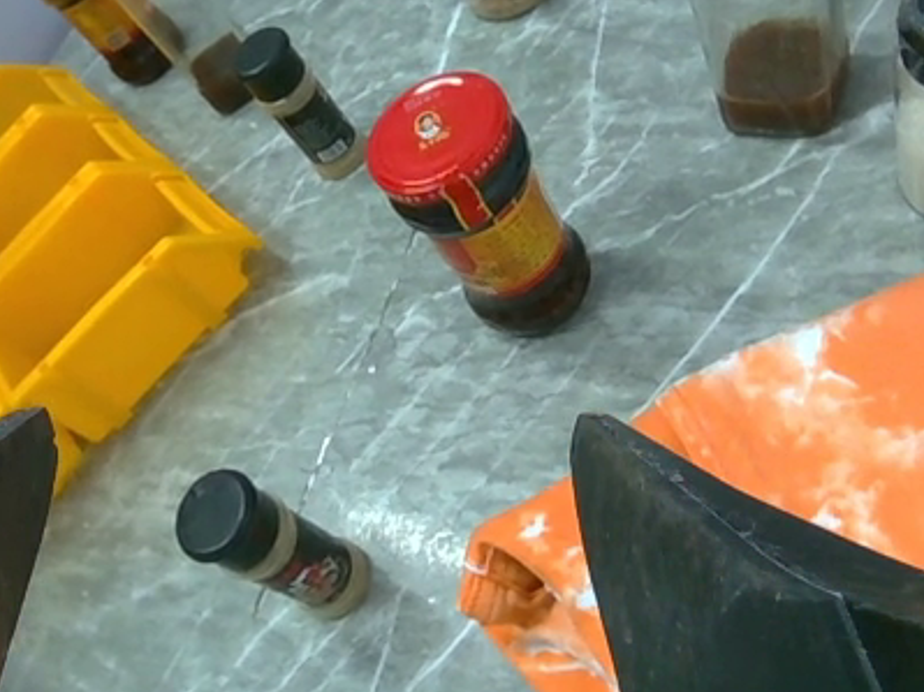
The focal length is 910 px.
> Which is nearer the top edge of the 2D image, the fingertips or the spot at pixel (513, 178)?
The spot at pixel (513, 178).
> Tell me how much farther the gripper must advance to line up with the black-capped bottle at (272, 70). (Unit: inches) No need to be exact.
About 15 inches.
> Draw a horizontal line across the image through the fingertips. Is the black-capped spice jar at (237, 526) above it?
No.
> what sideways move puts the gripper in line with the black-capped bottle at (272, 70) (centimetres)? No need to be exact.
Left 4 centimetres.
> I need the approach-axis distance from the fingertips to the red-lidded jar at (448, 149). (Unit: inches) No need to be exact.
About 8 inches.
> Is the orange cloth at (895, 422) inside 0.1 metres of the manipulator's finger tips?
No.
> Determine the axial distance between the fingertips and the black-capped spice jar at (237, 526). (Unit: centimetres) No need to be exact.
About 9 centimetres.
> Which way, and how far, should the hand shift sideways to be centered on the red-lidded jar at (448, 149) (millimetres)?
Right 49 millimetres.
